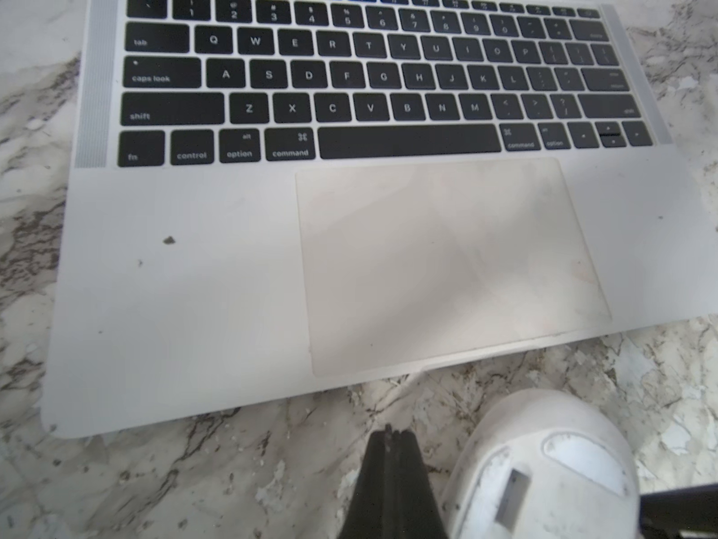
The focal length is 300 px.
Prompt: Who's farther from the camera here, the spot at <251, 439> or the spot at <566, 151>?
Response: The spot at <566, 151> is the farther one.

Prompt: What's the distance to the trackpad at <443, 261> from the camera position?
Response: The trackpad at <443, 261> sits about 5.3in away.

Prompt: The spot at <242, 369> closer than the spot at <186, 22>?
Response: yes

